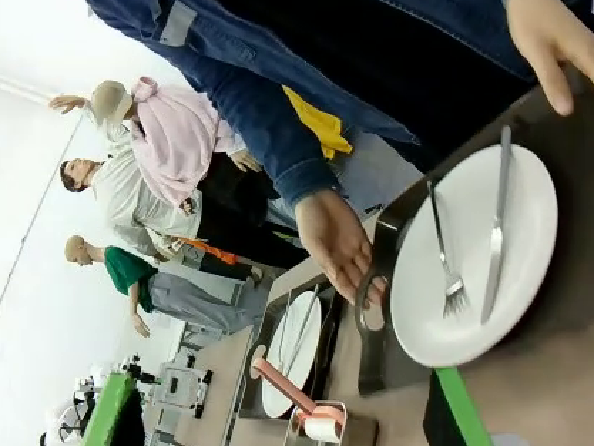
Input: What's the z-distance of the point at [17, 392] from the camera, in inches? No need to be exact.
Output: 149 in.
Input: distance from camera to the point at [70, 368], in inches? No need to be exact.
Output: 158 in.
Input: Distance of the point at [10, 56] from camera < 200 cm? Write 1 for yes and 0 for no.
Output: 0
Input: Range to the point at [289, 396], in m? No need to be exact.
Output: 0.68 m.
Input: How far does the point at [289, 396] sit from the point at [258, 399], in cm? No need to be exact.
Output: 46 cm.
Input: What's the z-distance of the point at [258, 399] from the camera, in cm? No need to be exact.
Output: 110 cm.
